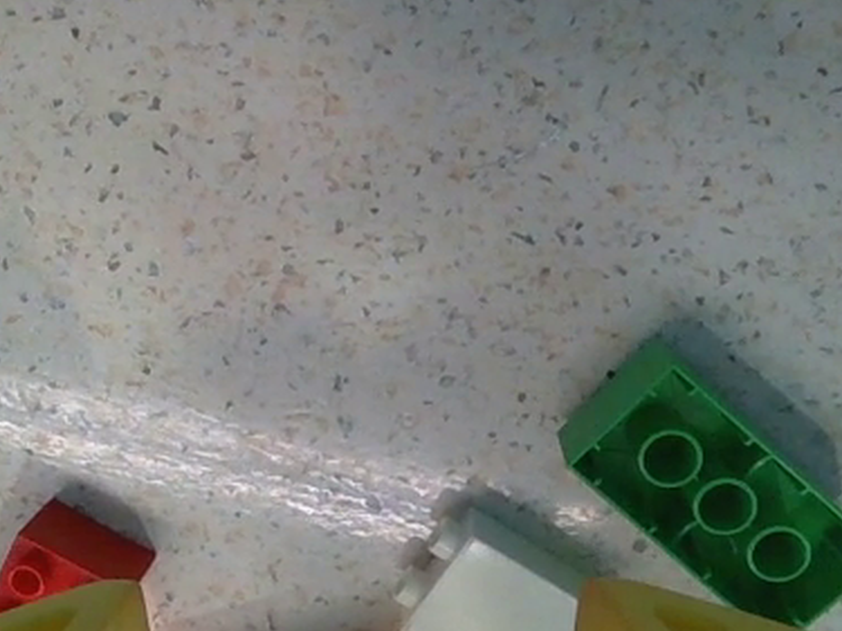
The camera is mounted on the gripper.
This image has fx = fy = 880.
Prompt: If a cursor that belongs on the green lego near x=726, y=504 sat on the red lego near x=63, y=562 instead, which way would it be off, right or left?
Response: left

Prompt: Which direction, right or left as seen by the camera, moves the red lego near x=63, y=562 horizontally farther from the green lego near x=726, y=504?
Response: left

